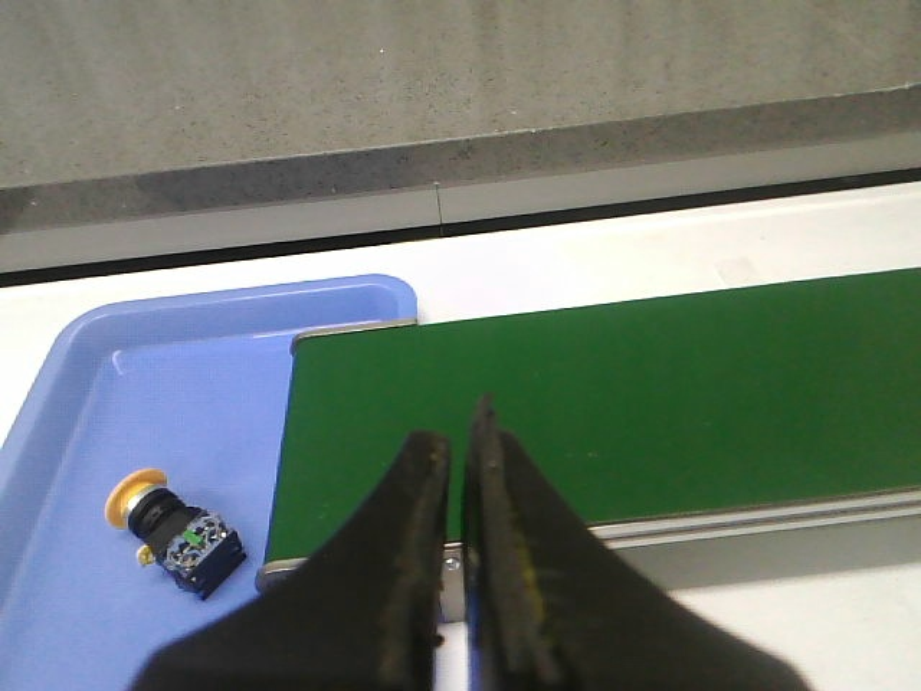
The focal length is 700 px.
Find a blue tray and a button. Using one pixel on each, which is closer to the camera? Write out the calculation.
Blue tray: pixel (87, 390), depth ≈ 50.9 cm
Button: pixel (171, 533), depth ≈ 38.5 cm
Depths: 38.5 < 50.9
Answer: button
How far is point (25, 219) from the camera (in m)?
0.577
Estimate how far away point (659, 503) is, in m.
0.334
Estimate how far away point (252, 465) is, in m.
0.454
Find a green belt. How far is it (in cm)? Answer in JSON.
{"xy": [648, 403], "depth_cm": 37.9}
